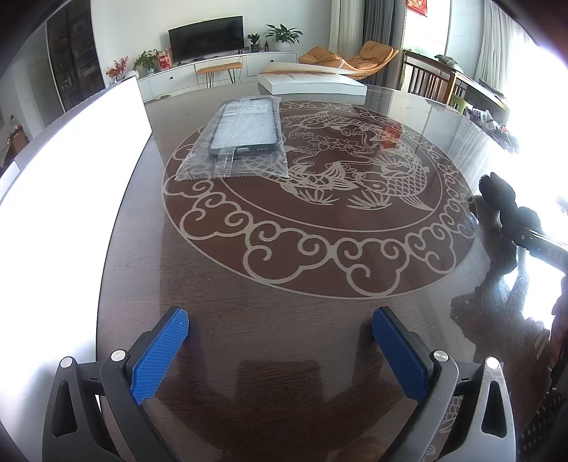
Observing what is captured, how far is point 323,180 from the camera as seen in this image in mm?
182

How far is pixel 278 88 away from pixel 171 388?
43.9cm

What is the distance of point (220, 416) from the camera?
8.5 centimetres

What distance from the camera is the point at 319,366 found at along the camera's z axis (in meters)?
0.10

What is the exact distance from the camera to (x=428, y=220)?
0.16m

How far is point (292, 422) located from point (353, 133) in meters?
0.29

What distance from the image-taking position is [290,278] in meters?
0.13

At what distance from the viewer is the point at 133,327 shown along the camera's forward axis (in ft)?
0.36

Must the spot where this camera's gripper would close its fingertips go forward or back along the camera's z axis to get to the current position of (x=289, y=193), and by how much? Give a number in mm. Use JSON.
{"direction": "forward", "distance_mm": 42}

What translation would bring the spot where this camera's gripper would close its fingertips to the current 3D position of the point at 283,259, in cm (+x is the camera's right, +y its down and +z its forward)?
(0.4, -2.7, 0.7)

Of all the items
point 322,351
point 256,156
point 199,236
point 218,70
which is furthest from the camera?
point 218,70

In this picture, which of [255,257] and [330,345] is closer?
[330,345]

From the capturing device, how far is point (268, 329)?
11.3 cm

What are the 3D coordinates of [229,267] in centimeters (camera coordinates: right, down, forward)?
(-3.1, 1.3, 13.5)

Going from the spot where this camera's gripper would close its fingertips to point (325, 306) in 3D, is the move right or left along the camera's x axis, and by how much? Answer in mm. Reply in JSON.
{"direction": "right", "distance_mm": 27}

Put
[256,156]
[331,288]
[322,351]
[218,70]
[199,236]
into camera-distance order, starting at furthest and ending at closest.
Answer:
[218,70], [256,156], [199,236], [331,288], [322,351]

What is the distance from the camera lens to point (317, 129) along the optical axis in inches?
9.57

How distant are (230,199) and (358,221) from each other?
0.329 feet

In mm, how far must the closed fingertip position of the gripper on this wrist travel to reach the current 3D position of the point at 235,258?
39

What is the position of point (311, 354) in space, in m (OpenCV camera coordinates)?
(0.017, 0.056, 0.105)

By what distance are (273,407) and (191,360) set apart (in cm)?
5.0

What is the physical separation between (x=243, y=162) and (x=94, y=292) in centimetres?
16.9

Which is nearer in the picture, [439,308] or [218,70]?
[439,308]

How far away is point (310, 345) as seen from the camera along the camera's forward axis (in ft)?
0.35

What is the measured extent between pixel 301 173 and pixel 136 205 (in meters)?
0.16

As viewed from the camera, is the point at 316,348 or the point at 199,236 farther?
the point at 199,236

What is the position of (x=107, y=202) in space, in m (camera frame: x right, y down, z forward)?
(-0.149, -0.039, 0.145)
